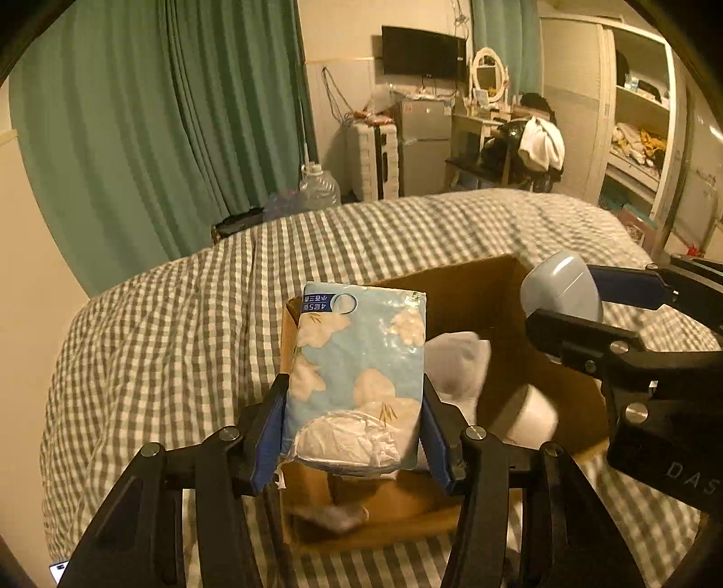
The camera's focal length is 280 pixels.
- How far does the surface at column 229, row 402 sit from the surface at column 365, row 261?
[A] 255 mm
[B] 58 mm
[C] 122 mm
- [A]
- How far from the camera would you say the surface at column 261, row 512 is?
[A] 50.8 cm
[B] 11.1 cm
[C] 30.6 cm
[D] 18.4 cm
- [D]
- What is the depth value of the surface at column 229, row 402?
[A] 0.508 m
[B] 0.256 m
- [B]
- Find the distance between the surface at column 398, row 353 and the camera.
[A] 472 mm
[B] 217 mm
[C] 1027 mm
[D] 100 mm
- [D]
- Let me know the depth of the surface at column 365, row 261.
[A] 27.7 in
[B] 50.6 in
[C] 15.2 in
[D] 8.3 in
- [C]
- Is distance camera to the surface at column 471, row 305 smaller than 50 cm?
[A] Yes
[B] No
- [A]
